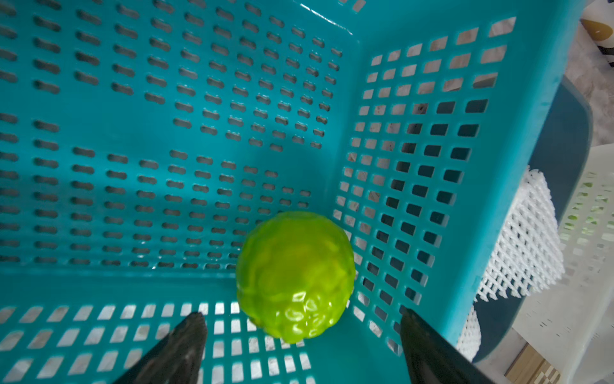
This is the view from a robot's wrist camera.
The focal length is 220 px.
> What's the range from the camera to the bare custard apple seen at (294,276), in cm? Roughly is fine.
11
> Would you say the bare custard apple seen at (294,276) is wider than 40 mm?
yes
